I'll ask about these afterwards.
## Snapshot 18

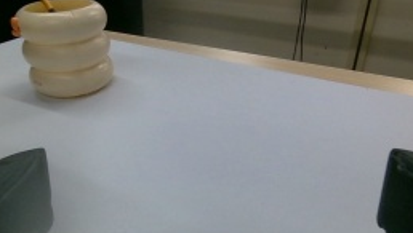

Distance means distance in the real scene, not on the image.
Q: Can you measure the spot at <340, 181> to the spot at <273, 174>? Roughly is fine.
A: 51 mm
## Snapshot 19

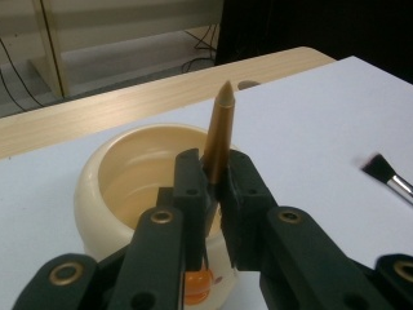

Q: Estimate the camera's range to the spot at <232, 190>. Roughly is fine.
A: 81 mm
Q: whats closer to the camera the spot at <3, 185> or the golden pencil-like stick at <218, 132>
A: the golden pencil-like stick at <218, 132>
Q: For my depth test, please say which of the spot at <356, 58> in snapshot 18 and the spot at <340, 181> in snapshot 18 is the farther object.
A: the spot at <356, 58> in snapshot 18
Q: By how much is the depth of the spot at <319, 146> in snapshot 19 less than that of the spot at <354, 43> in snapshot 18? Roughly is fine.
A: 1128 mm
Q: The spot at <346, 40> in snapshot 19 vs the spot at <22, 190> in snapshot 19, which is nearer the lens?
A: the spot at <22, 190> in snapshot 19
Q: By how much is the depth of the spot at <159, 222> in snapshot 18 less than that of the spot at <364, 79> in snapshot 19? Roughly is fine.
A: 264 mm
